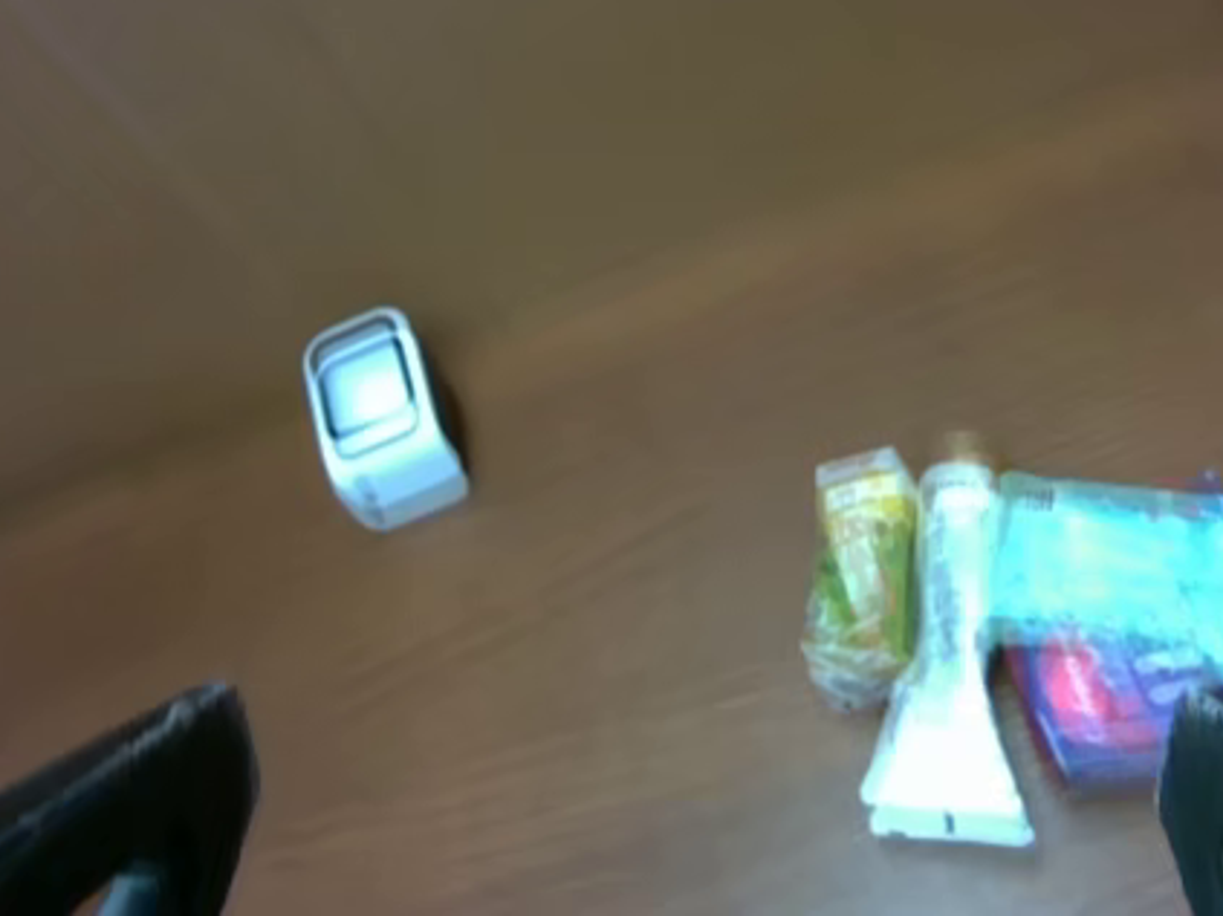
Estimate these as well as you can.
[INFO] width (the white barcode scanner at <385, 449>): 9 cm.
